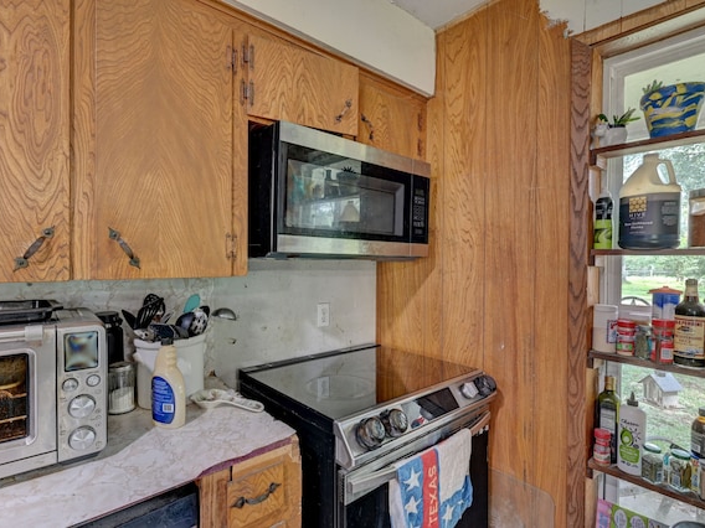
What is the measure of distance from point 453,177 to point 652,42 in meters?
0.77

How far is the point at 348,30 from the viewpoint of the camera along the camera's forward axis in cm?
140

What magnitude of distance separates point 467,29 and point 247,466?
1821 millimetres

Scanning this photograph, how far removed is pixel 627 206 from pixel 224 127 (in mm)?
1307

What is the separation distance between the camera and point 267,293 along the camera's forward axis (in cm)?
162

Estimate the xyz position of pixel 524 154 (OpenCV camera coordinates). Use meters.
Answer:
(0.66, -0.43, 1.50)

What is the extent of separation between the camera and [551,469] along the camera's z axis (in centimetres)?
142

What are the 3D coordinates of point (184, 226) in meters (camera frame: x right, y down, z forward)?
(-0.48, -0.11, 1.07)

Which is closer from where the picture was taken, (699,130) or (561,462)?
(699,130)

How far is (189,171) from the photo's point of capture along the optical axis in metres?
1.08

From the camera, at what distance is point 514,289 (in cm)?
153

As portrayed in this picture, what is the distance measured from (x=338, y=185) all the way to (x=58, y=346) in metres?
0.89

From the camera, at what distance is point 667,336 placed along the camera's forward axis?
1.21m

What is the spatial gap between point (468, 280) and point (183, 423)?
121 cm

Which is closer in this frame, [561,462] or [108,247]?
[108,247]

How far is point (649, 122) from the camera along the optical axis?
4.18 feet

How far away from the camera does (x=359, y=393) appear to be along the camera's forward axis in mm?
1302

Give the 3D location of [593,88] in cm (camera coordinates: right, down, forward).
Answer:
(84, -61, 136)

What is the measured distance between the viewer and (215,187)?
1.13 metres

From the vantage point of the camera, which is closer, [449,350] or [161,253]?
[161,253]

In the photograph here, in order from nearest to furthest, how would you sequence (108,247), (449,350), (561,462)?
(108,247), (561,462), (449,350)

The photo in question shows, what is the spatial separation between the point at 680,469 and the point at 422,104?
1.64m

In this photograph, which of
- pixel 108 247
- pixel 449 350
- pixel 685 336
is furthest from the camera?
pixel 449 350
